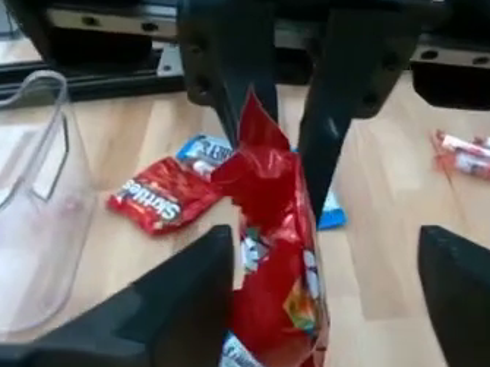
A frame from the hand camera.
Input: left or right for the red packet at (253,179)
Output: My answer: left.
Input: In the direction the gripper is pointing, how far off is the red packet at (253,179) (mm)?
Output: About 14 millimetres, forward only.
